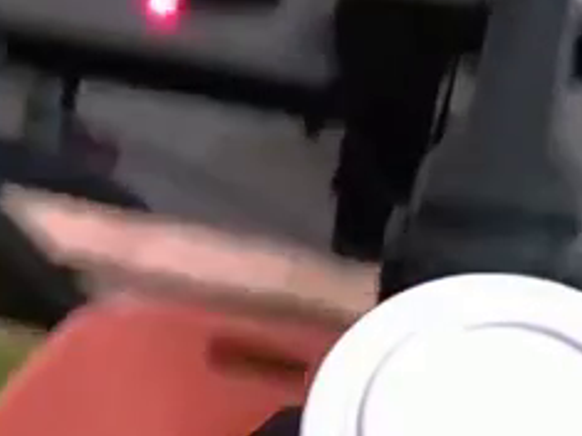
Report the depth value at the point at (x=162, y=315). Somewhere near 35.9 centimetres.
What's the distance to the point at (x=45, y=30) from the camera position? The point at (x=45, y=30) sits about 73.6 centimetres away.
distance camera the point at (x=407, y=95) Somewhere near 66.9 centimetres.
